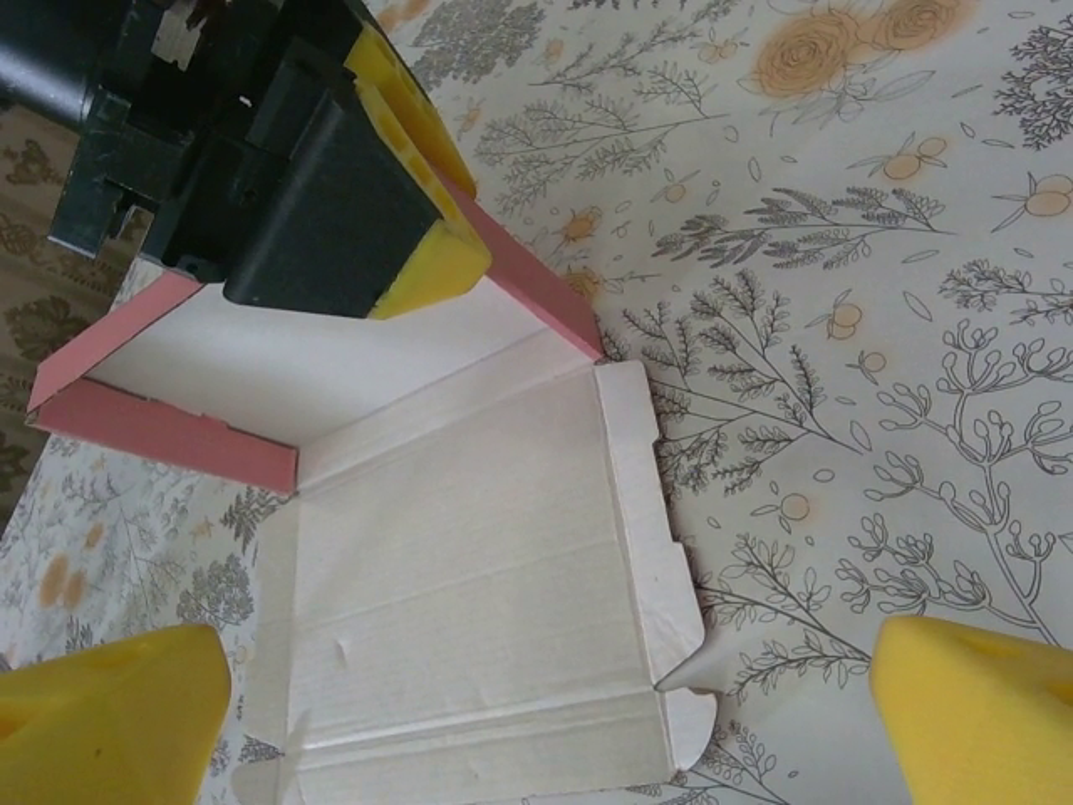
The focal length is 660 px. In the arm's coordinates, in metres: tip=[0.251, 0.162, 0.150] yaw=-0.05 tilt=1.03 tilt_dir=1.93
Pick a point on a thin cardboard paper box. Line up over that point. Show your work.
Thin cardboard paper box: pixel (478, 604)
Where the gripper would land: (799, 689)
Gap right in the image ~ -0.122 m
Gap up in the image ~ 0.038 m
Image right, in the arm's axes = (cos(yaw), sin(yaw)) = (cos(-0.05), sin(-0.05)) = (0.999, -0.050)
Image up, in the arm's axes = (-sin(yaw), cos(yaw)) = (0.050, 0.999)
Move = gap right * image right + gap up * image up = -0.122 * (0.999, -0.050) + 0.038 * (0.050, 0.999) = (-0.120, 0.044) m
Target = tip + move = (0.251, 0.162) + (-0.120, 0.044) = (0.131, 0.206) m
Distance to move = sqrt((-0.120)**2 + 0.044**2) = 0.128 m
Lined up before the move (within 0.02 m)? 0.128 >= 0.02, so no
